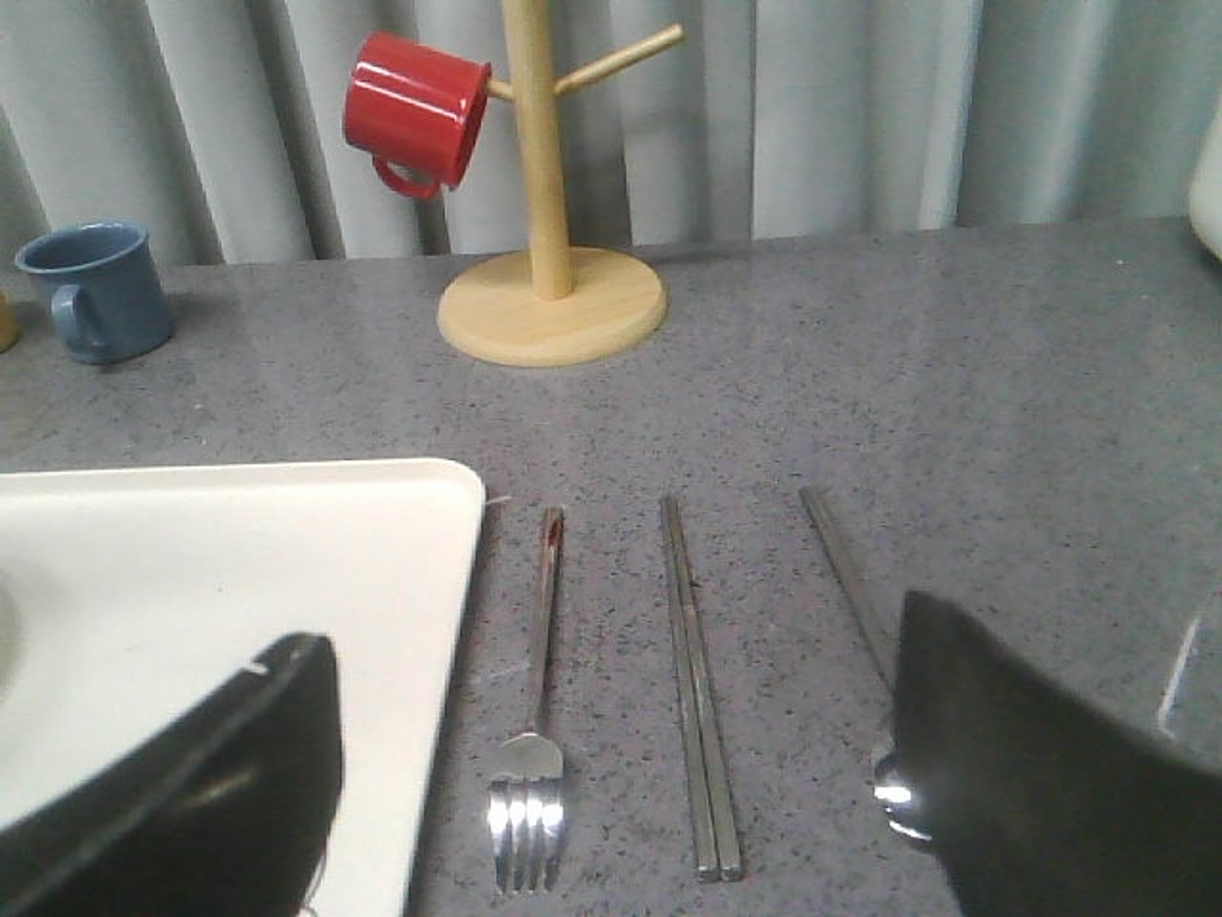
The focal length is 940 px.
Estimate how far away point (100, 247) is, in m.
0.60
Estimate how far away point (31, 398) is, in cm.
55.7
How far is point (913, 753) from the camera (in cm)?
11.2
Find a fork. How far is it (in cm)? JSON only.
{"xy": [527, 765], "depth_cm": 33.3}
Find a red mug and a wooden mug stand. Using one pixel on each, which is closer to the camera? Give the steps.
Red mug: pixel (417, 100), depth ≈ 50.9 cm
Wooden mug stand: pixel (558, 304), depth ≈ 59.5 cm
Comparison: 50.9 < 59.5
Closer: red mug
